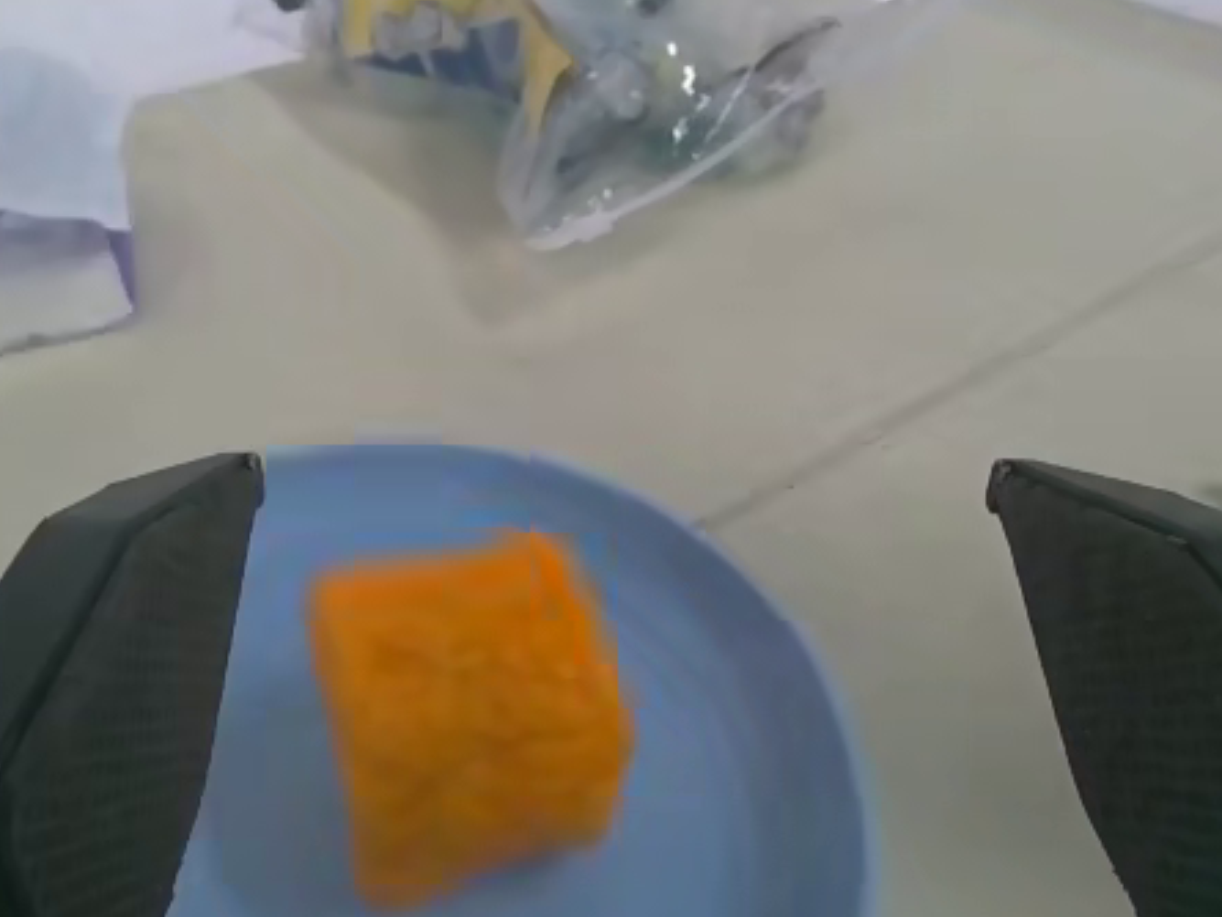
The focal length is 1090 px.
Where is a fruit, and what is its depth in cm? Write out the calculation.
Pixel: (470, 704)
Endpoints: (446, 553), (504, 864)
Apparent size = √((504 − 446)² + (864 − 553)²) = 316 px
Real size ≈ 6.0 cm
Depth = focal length × real size ÷ apparent size = 1090 × 6.0 ÷ 316 = 20.7 cm
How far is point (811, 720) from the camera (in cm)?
22.0
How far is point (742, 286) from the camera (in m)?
0.399
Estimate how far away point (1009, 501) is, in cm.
10.0
